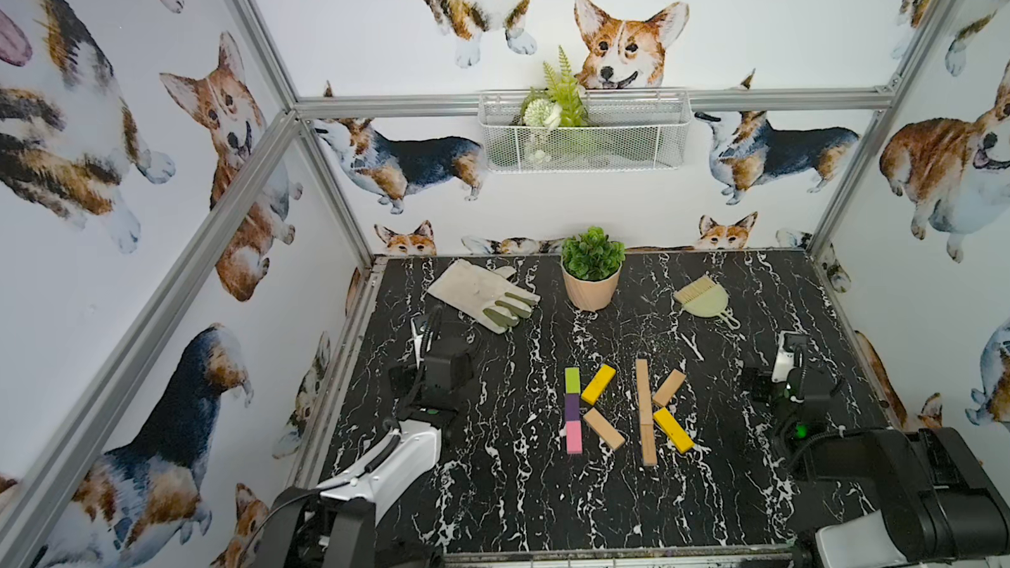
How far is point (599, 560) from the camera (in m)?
0.80
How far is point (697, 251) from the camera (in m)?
1.27
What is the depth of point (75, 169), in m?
0.52
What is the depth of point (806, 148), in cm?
106.0
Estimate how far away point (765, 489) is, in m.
0.86
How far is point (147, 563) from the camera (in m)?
0.60
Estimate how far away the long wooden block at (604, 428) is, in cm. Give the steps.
Opposite edges: (586, 411), (621, 446)
Physical size: about 9.5 cm
Size in pixels = sqrt((621 - 586)^2 + (446 - 411)^2) = 49 px
Focal length: about 470 px
Distance from the camera = focal length * physical size / size in pixels = 470 * 9.5 / 49 = 91.1 cm
